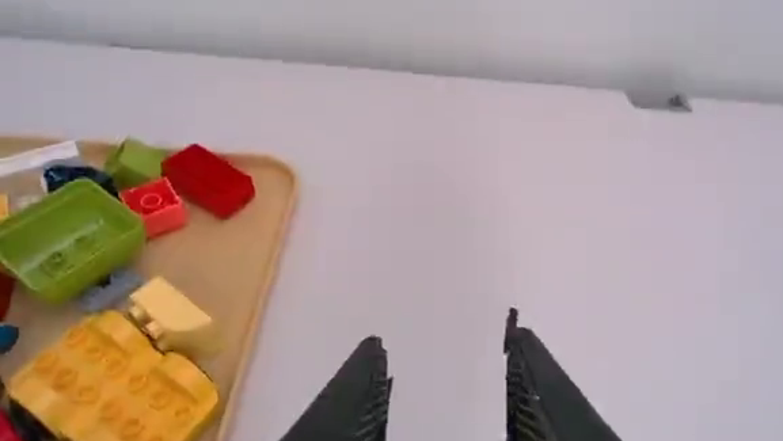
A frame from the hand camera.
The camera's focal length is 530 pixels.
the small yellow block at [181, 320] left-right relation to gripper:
Left
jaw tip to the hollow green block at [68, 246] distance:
12.1 inches
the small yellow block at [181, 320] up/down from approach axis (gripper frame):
Down 5.1 inches
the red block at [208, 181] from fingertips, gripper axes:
Left 6.8 inches, down 4.1 inches, forward 10.5 inches
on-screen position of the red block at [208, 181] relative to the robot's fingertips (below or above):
Above
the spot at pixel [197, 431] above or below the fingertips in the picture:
Below
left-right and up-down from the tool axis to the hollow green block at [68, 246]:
Left 8.7 inches, down 4.1 inches
